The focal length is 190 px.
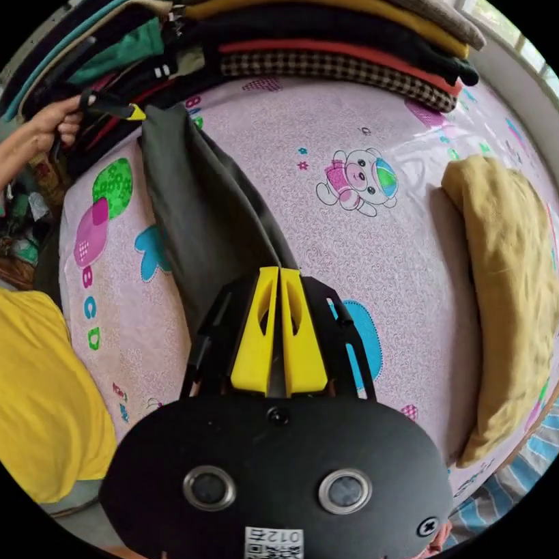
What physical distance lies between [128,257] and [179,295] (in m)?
0.14

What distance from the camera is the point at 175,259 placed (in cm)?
28.6

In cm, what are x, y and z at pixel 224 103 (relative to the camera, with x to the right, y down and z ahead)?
(-12.6, -40.6, 31.7)

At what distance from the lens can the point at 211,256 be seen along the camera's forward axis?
11.49 inches

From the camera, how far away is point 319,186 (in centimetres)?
29.7

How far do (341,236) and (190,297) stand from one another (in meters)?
0.26

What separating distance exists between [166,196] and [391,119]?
51.4 centimetres

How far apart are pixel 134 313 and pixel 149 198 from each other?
0.752 ft

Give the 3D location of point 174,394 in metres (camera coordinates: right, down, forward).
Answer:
(-0.190, 0.214, 0.286)

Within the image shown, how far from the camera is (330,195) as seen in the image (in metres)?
0.29

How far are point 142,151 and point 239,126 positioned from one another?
0.22 metres

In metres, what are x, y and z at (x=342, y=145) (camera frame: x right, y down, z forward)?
(0.124, -0.252, 0.301)

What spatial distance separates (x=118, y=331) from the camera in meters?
0.29

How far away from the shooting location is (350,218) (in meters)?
0.29

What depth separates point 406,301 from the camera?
0.28m

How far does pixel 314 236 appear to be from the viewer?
0.955ft

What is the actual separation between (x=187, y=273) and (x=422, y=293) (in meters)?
0.40

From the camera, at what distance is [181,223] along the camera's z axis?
290 mm
